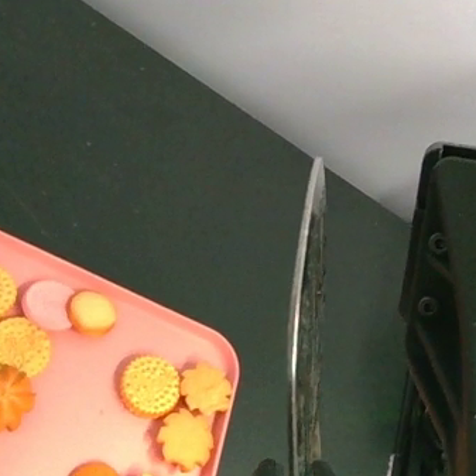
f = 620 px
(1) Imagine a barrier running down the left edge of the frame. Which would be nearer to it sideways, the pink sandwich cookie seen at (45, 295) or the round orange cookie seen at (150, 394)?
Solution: The pink sandwich cookie.
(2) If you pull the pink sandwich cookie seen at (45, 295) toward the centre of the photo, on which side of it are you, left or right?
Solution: Right.
